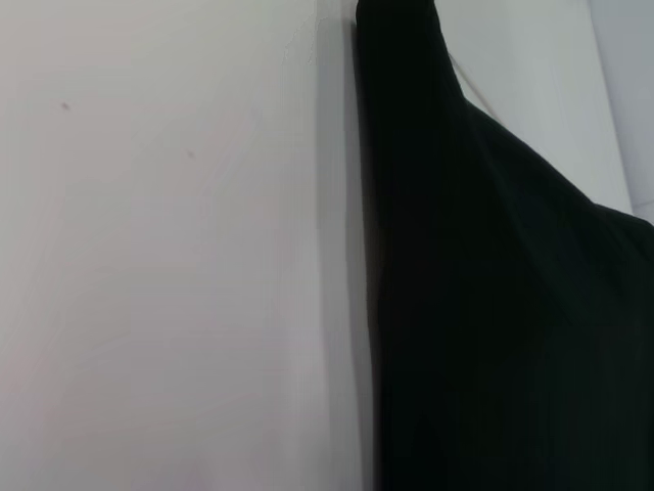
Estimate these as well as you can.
(1) depth of point column 195, row 87
Report lengths in centimeters. Just the number.
Solution: 17.4
(2) depth of point column 243, row 358
Report lengths in centimeters. Just the number.
Solution: 16.4
(3) depth of point column 27, row 191
Report lengths in centimeters. Just the number.
Solution: 12.4
